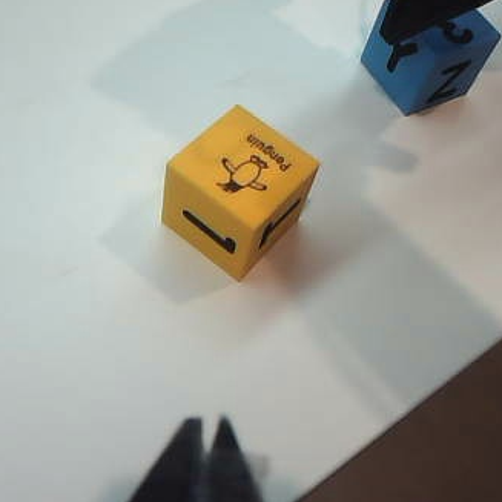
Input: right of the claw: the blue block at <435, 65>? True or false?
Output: true
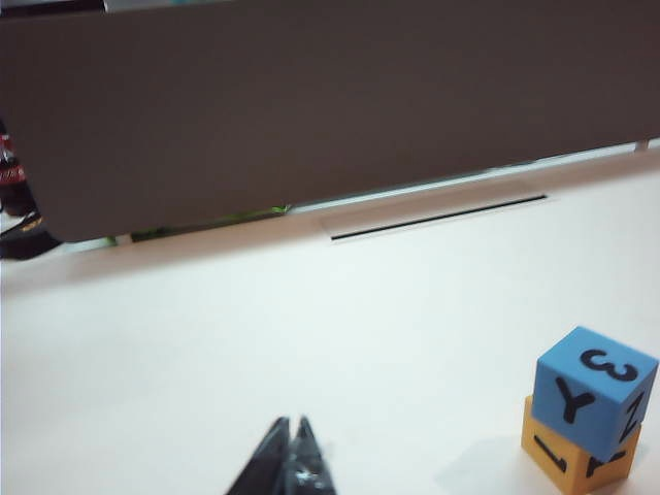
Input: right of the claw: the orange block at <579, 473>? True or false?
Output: true
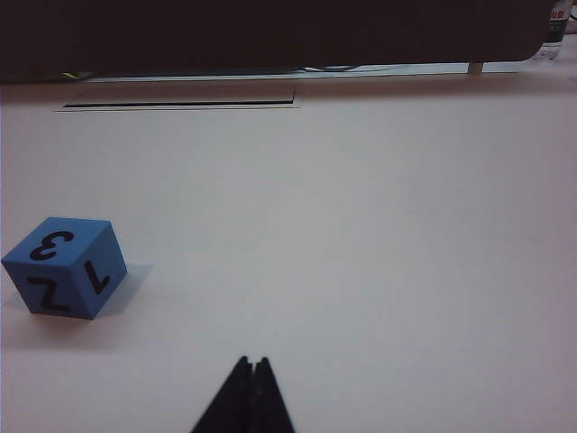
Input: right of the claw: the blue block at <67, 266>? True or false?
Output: false
